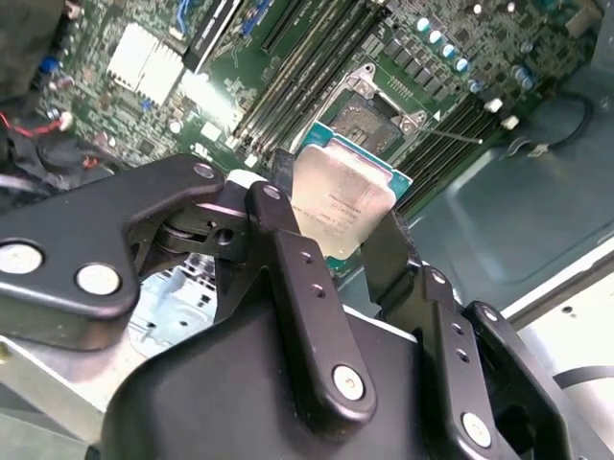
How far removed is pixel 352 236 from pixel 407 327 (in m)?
0.057

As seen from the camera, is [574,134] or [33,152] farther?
[33,152]

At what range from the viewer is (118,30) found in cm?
26.9

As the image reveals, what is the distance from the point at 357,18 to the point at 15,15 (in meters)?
0.204

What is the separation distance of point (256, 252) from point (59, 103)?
0.294m

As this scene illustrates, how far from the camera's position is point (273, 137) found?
0.307 metres

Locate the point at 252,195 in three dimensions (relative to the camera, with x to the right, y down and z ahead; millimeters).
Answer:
(-15, -9, 106)

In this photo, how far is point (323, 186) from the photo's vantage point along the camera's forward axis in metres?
0.143

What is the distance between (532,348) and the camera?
0.380m

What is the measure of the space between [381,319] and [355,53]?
0.218 m

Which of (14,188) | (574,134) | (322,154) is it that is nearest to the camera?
(322,154)

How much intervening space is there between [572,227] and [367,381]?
0.205 m

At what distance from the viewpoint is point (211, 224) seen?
10.2 cm

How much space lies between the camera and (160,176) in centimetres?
9.3

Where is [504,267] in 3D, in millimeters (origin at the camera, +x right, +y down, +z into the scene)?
(124, 25, 236)

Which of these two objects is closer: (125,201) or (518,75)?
(125,201)

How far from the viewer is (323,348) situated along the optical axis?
6.5 centimetres

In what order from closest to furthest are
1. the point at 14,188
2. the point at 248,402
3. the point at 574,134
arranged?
the point at 248,402 → the point at 574,134 → the point at 14,188

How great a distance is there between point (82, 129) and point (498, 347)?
0.334 m

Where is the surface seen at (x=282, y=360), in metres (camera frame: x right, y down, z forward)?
(-0.004, 0.024, 0.067)

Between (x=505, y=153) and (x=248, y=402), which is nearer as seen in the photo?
(x=248, y=402)

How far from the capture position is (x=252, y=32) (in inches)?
10.57

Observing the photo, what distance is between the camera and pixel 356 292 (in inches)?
14.15
